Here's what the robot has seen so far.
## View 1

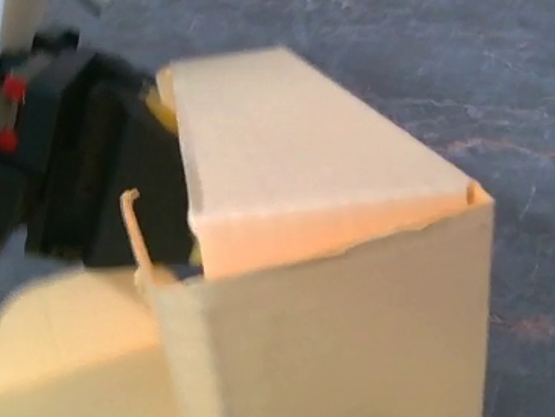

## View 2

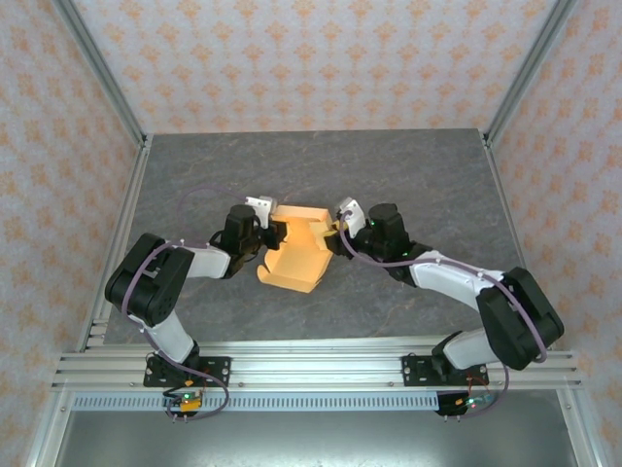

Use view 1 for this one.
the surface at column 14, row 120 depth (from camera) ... 165 millimetres
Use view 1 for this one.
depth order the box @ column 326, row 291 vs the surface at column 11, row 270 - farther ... The surface at column 11, row 270
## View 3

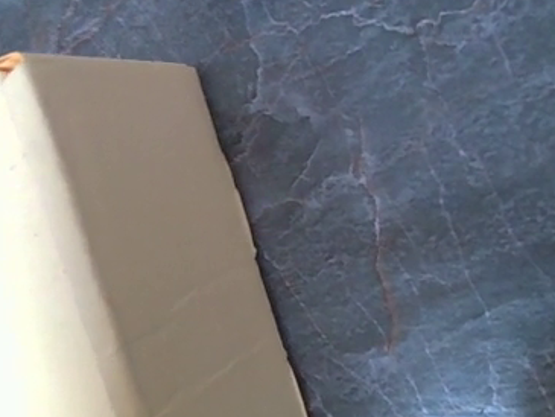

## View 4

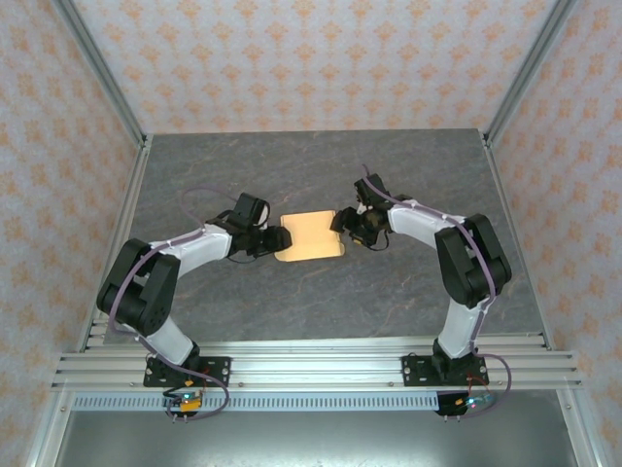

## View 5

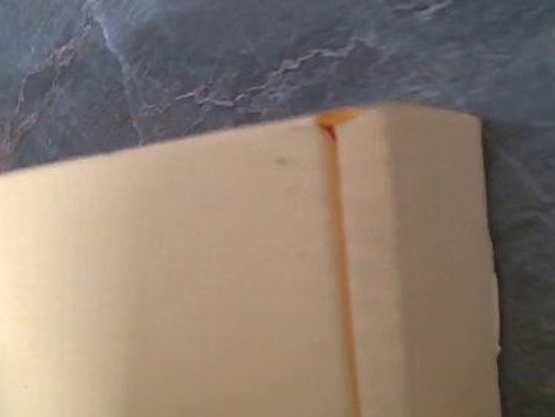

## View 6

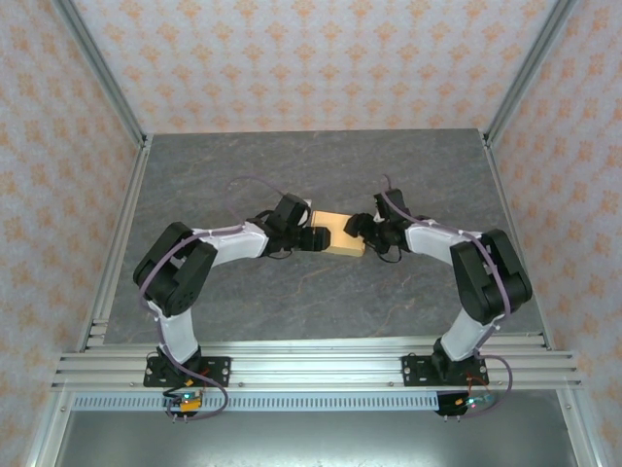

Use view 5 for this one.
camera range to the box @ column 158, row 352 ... 88 millimetres
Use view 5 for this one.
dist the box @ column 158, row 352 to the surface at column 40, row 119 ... 101 millimetres
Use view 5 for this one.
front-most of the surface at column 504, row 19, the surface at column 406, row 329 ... The surface at column 406, row 329
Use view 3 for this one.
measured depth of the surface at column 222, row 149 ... 122 millimetres
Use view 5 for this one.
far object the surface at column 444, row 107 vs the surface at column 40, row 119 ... The surface at column 40, row 119
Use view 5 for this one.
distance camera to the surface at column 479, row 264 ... 90 millimetres
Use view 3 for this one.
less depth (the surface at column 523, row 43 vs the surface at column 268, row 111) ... The surface at column 523, row 43
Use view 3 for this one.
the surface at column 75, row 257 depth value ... 87 millimetres
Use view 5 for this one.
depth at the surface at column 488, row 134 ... 95 millimetres
